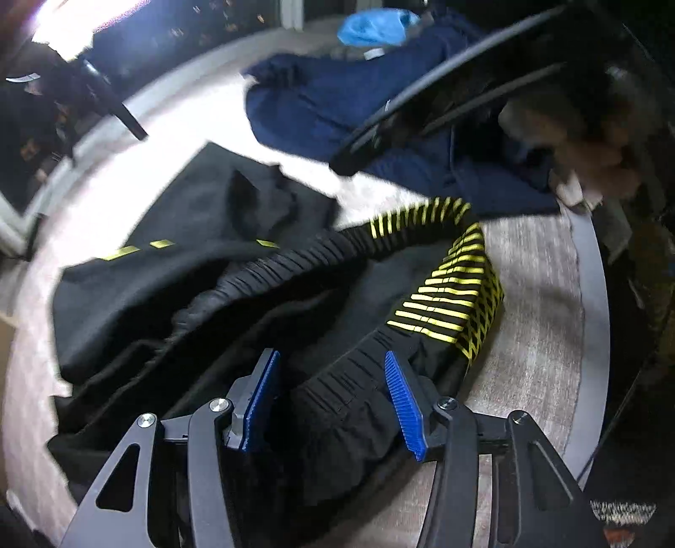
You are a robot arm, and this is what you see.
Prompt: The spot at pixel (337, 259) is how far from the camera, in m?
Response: About 0.156 m.

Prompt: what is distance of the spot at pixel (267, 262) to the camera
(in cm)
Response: About 14.6 cm.

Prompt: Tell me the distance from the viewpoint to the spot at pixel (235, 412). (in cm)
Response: About 7.2 cm.

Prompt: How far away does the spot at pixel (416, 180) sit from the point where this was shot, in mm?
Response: About 214 mm.

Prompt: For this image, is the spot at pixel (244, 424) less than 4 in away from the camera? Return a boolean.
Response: True

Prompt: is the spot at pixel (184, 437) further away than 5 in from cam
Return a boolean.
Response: False

